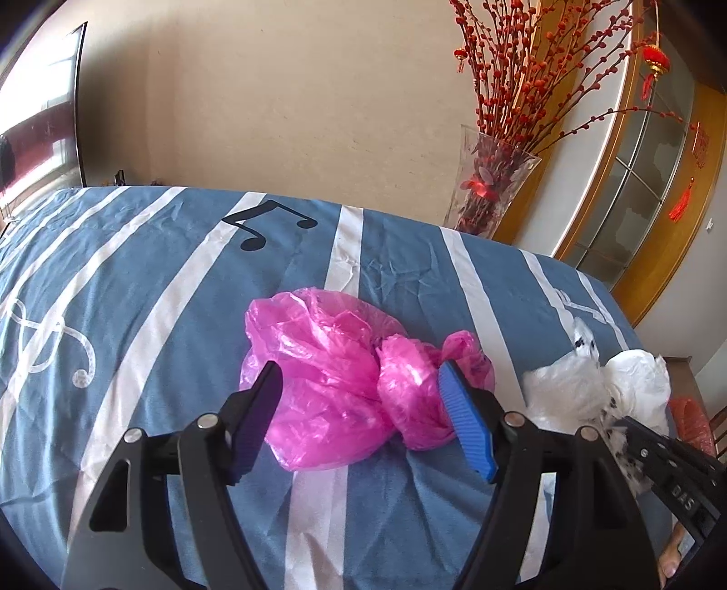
Nearer to camera: the blue striped bedspread at [136, 282], or the spot at pixel [416, 401]? Return JSON.
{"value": "spot at pixel [416, 401]"}
What's the camera depth reading for the pink bag at [336, 381] (cm)? Return JSON.
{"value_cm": 13.5}
Measure the spot at pixel [366, 395] to the blue striped bedspread at [136, 282], straight line. [cm] Return JSON.
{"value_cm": 21.6}
please estimate depth for the spot at pixel [366, 395]
[cm] Return JSON.
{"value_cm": 13.1}
How far off is the spot at pixel [369, 329] from whoever took this picture (cm)? Return JSON.
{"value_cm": 16.5}
What is the Euclidean distance between the spot at pixel [480, 257] and the pink bag at [336, 381] (cm)? Return JSON.
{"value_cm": 26.1}
The spot at pixel [176, 246] or the spot at pixel [281, 172], farther from camera? Return JSON.
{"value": "spot at pixel [281, 172]"}
What is the Euclidean distance between the spot at pixel [369, 329] and the spot at pixel [176, 246] (cm)? Return JSON.
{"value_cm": 21.1}
